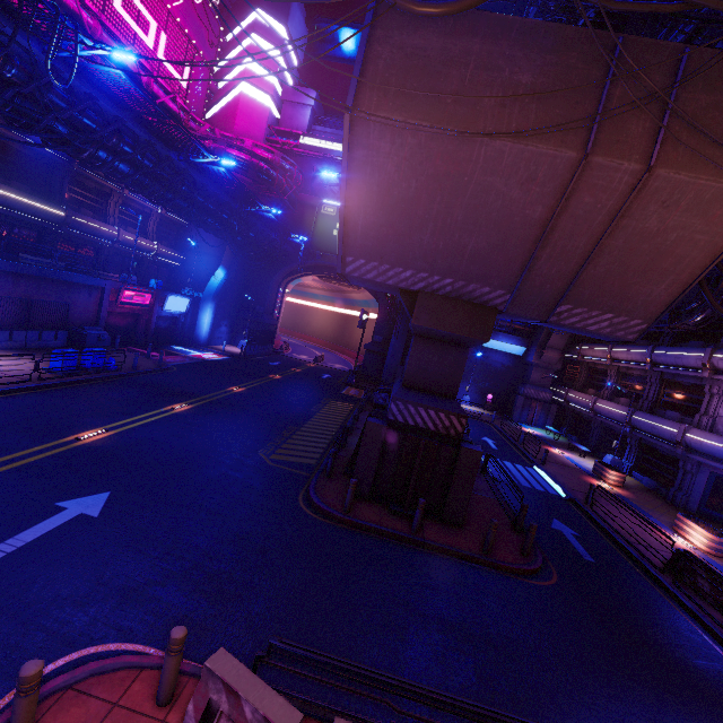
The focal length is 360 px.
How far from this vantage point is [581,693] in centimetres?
712

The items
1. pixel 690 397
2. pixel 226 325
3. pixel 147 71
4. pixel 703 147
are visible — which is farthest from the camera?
pixel 226 325

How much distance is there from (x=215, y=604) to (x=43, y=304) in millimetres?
23212

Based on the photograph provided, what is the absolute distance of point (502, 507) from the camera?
14703mm

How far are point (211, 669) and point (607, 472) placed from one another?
25.1m

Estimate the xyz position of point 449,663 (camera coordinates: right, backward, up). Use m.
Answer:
(1.71, -7.05, -5.89)

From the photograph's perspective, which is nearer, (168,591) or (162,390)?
(168,591)

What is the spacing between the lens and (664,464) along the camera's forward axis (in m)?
23.3

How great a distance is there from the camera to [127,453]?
12.0 m

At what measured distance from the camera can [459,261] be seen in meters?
11.2

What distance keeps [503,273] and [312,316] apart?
6986 cm

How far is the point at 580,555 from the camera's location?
502 inches

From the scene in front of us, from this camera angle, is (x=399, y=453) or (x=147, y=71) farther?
(x=147, y=71)

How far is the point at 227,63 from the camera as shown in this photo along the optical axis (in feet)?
129

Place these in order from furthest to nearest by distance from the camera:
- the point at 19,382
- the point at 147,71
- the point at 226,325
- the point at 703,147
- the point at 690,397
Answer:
the point at 226,325, the point at 147,71, the point at 690,397, the point at 19,382, the point at 703,147

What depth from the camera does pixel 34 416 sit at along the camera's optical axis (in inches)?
514

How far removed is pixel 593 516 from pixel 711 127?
1488 cm

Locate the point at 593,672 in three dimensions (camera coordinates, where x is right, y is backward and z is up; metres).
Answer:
(4.95, -7.70, -6.63)

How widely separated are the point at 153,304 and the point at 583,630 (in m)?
33.8

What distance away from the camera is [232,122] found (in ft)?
130

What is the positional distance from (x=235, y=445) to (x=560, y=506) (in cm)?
1510

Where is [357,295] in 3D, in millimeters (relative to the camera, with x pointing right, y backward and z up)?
(-663, -60594, 11077)

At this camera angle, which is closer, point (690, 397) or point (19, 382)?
point (19, 382)
